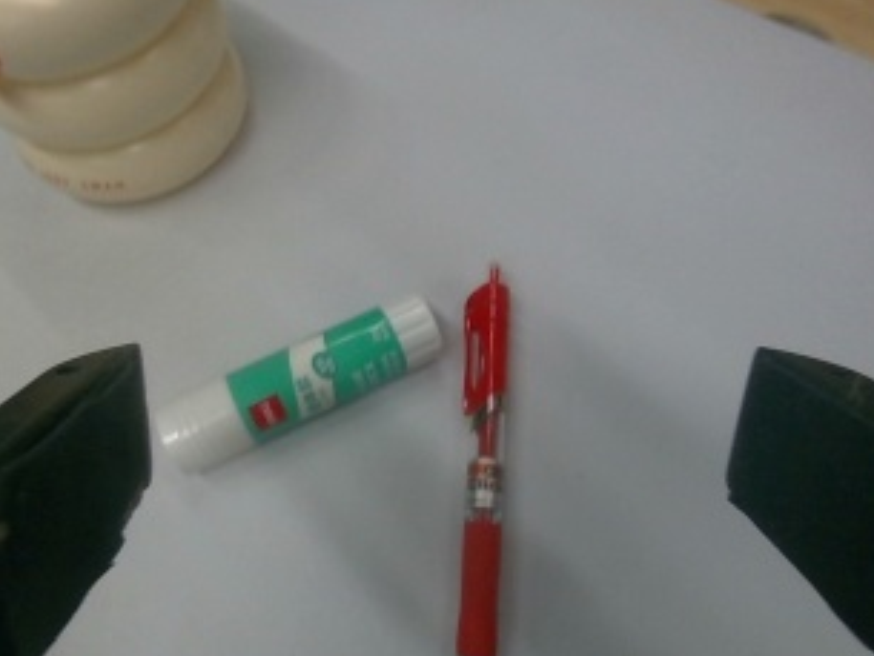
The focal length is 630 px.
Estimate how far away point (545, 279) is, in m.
0.24
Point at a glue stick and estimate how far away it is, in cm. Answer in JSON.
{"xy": [322, 373], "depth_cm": 20.2}
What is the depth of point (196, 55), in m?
0.23
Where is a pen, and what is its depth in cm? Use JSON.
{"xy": [488, 307], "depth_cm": 22.5}
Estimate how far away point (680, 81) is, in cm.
27.6
